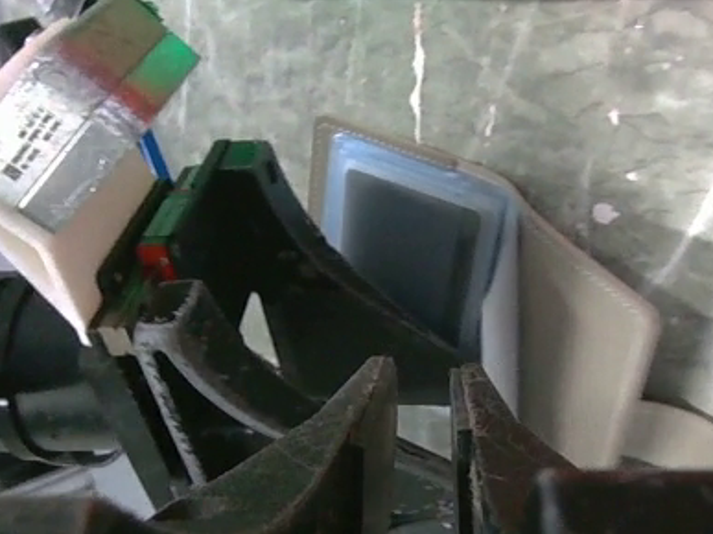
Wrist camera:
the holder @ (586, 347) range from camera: 0.217 m
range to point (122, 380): 0.185 m
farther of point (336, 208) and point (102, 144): point (336, 208)
